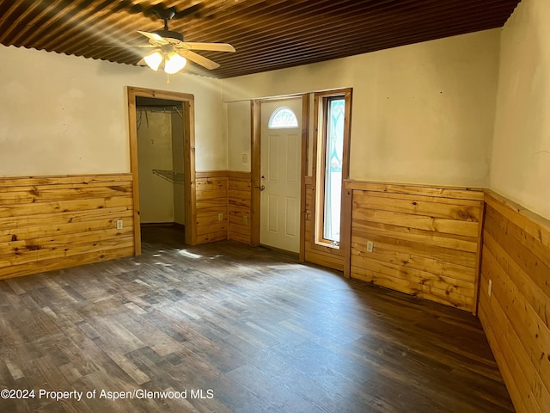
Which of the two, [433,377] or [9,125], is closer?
[433,377]

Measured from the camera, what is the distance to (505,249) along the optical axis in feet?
8.11

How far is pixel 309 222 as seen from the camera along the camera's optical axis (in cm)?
484

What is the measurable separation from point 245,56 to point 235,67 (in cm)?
64

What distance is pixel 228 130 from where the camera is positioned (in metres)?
5.97

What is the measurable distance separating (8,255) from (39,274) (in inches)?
14.4

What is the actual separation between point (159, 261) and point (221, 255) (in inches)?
31.3

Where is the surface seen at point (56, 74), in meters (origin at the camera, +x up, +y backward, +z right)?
(1.47, -4.32, -2.43)

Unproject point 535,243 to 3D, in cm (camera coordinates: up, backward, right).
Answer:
(-17, -183, 123)

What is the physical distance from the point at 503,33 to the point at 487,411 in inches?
108

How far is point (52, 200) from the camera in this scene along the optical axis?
14.5 feet

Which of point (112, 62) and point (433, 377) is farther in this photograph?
point (112, 62)

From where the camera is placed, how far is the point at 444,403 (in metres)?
2.16

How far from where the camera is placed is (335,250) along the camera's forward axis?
4.56m

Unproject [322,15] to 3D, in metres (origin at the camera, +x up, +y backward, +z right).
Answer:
(1.47, -3.00, 0.37)

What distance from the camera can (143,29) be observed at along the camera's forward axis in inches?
133

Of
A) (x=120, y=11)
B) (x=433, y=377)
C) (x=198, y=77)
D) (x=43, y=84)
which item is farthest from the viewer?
(x=198, y=77)

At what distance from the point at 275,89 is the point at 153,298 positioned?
3.01m

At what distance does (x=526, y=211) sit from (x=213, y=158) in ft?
14.8

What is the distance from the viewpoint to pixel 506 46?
9.66 feet

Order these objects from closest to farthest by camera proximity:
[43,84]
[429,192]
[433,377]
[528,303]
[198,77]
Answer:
[528,303] → [433,377] → [429,192] → [43,84] → [198,77]

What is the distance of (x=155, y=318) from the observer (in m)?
3.19

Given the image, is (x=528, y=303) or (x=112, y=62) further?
(x=112, y=62)
